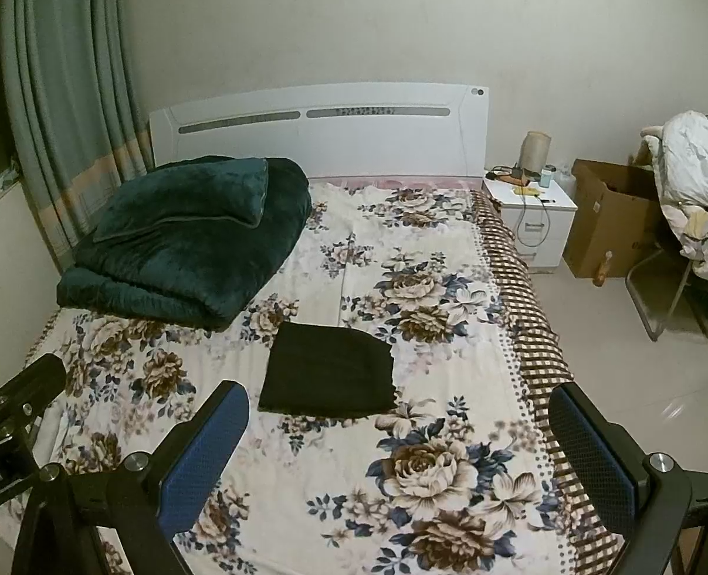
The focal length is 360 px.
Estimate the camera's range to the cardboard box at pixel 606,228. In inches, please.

61.6 in

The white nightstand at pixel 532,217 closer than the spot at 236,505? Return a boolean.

false

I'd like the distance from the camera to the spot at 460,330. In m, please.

1.000 m

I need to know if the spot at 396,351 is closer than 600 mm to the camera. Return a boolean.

false

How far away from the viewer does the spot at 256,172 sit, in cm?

145.6 cm

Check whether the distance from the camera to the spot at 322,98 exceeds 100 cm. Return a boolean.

true

